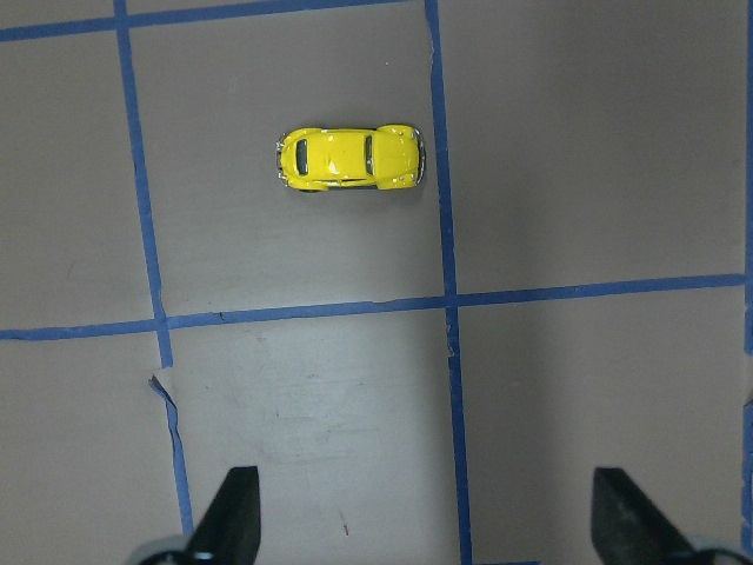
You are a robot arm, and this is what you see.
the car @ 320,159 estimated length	114 millimeters
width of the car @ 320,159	43 millimeters
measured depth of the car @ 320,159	402 millimeters
